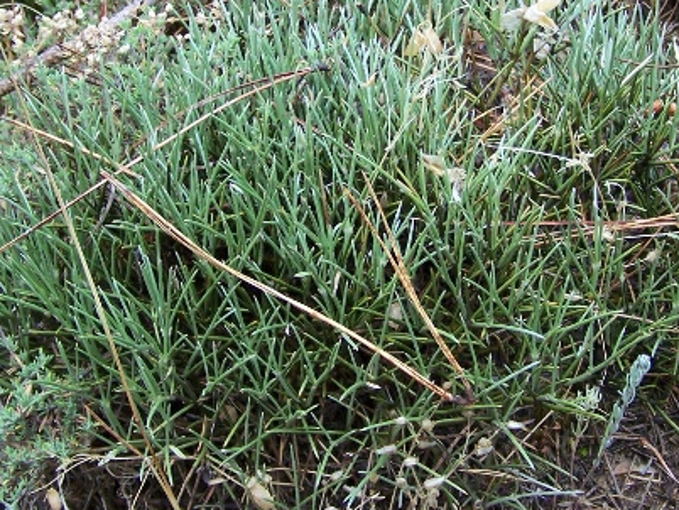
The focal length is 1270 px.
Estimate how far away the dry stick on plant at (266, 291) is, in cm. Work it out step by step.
Edges: (105, 181), (448, 401)
Real size ≈ 16.1 cm
Size in the image = √((448 - 105)² + (401 - 181)²) = 407 px
Distance = focal length · real size / size in the image = 1270 · 16.1 / 407 = 50.2 cm
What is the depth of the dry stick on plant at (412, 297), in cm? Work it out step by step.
Edges: (363, 177), (472, 394)
Real size ≈ 9.7 cm
Size in the image = √((472 - 363)² + (394 - 177)²) = 243 px
Distance = focal length · real size / size in the image = 1270 · 9.7 / 243 = 50.7 cm
